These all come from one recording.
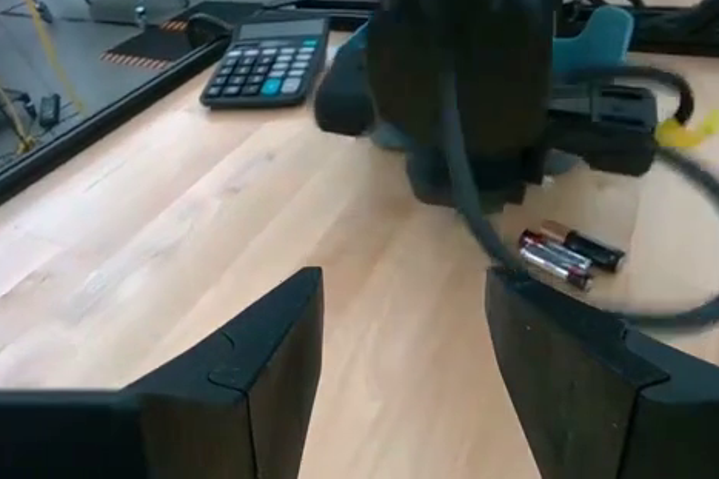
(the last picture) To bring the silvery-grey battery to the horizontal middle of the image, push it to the left.
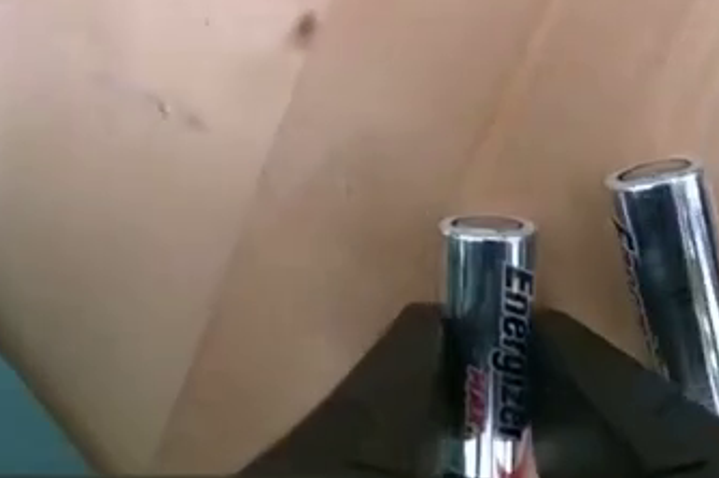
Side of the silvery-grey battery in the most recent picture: right.
